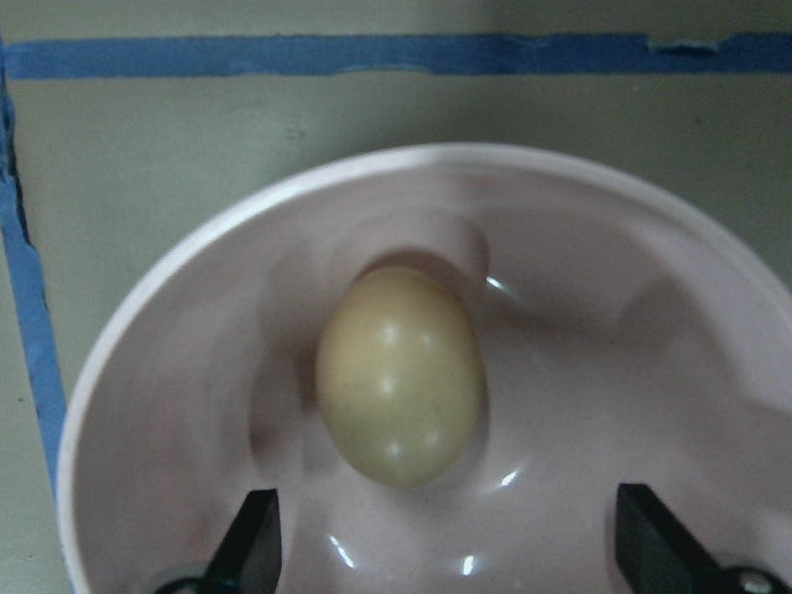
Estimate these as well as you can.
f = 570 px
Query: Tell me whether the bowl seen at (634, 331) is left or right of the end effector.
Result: My answer: right.
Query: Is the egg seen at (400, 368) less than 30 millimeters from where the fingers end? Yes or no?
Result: No
